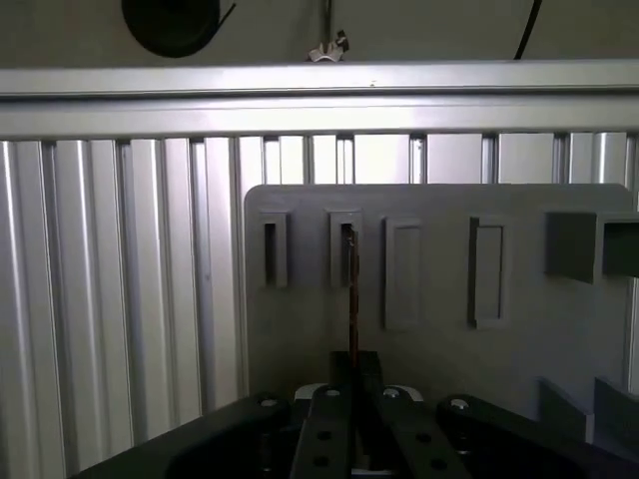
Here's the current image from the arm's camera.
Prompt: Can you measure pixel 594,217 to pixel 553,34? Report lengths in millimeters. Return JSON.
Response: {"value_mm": 1115}

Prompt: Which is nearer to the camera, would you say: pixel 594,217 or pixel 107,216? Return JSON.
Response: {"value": "pixel 594,217"}

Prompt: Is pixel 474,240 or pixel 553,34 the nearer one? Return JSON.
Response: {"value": "pixel 474,240"}

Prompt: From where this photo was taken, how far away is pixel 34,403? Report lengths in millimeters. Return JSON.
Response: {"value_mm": 221}

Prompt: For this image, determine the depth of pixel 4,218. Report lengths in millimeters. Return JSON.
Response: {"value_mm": 212}

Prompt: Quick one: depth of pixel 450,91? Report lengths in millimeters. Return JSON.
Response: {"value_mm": 210}

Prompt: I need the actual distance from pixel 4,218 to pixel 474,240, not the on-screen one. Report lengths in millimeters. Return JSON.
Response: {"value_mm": 251}

